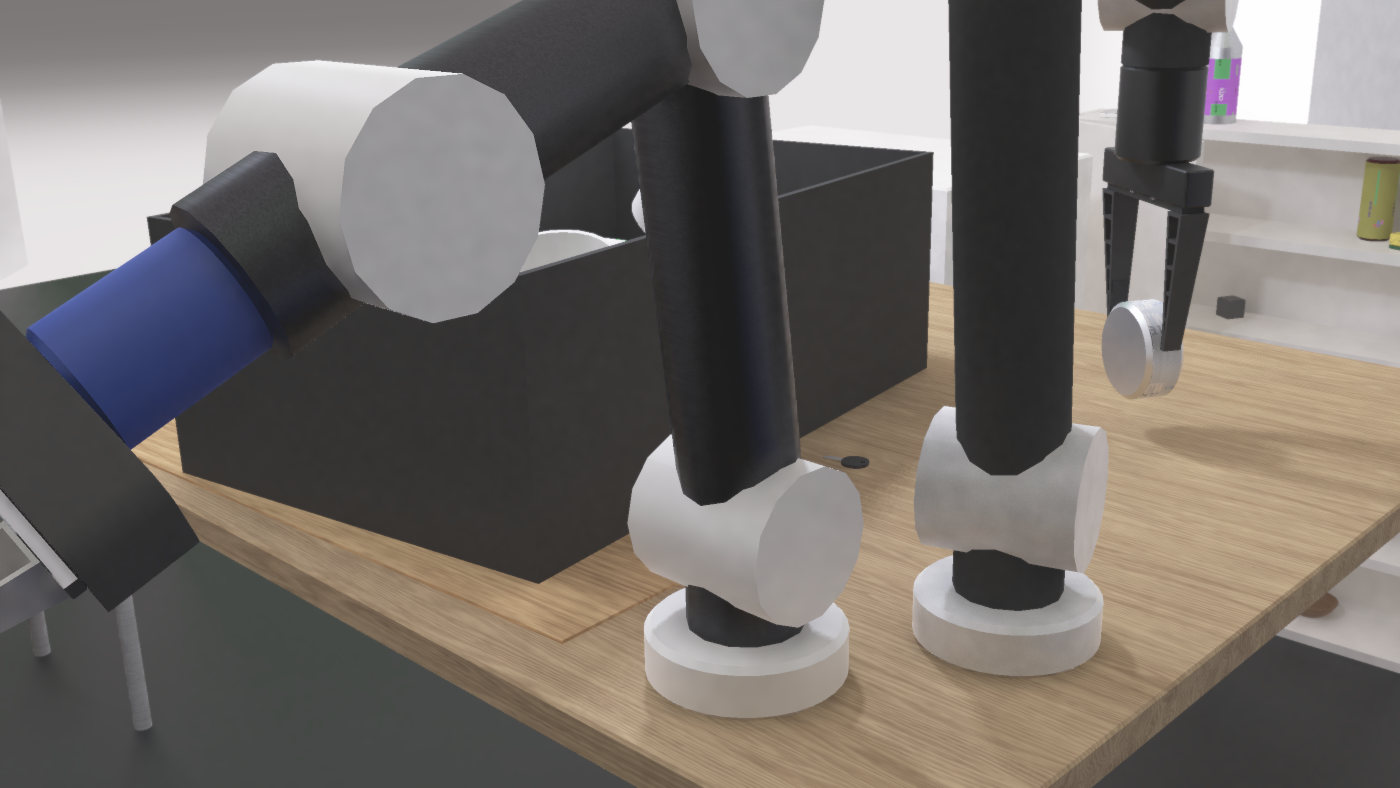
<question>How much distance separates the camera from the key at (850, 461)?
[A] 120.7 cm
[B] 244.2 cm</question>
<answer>A</answer>
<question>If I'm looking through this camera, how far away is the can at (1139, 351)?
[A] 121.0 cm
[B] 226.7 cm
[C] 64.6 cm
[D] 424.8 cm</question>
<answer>A</answer>
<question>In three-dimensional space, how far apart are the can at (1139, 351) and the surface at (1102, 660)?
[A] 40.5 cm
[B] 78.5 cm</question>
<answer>A</answer>
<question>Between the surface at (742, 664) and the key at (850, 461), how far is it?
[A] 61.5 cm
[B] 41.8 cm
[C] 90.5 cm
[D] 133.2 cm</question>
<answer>B</answer>
